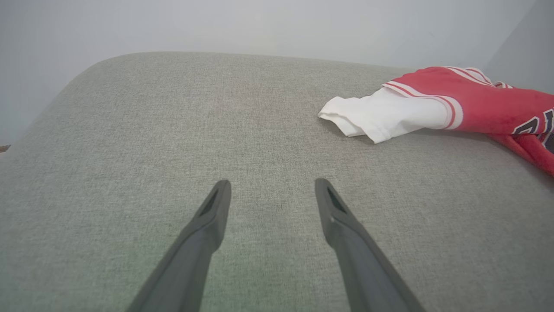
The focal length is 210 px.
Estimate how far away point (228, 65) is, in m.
0.305
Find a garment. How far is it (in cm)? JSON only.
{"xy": [441, 98], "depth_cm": 21.0}
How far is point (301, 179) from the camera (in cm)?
17.8
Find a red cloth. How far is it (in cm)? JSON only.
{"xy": [507, 112], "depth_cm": 20.7}
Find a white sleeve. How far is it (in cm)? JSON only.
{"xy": [383, 115], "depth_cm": 20.1}
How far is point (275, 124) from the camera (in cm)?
21.9
